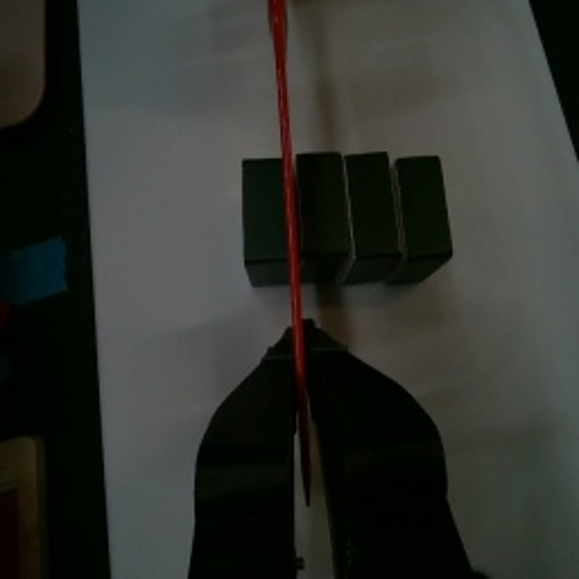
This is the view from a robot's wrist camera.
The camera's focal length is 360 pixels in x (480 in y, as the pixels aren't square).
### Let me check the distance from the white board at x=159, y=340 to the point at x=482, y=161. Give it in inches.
7.2 inches

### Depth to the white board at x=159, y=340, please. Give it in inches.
6.9 inches

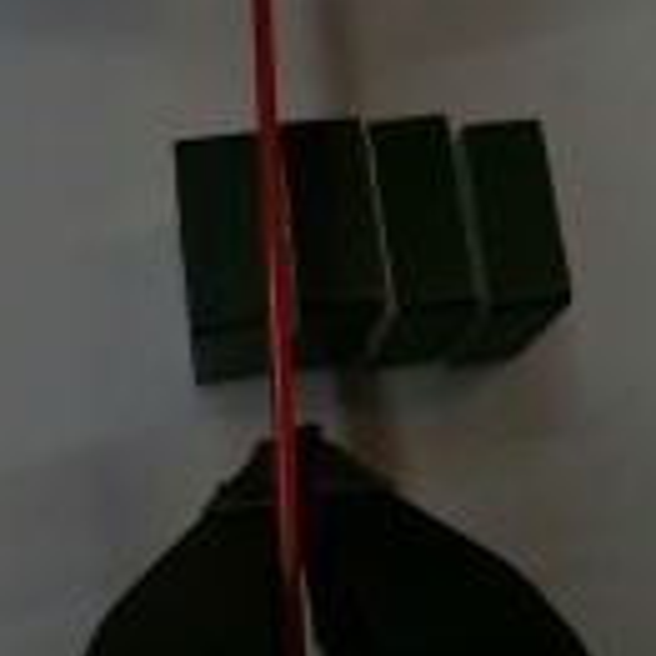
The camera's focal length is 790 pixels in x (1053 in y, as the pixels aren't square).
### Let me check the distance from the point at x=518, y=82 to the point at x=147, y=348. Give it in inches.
4.7 inches

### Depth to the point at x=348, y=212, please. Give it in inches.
6.8 inches

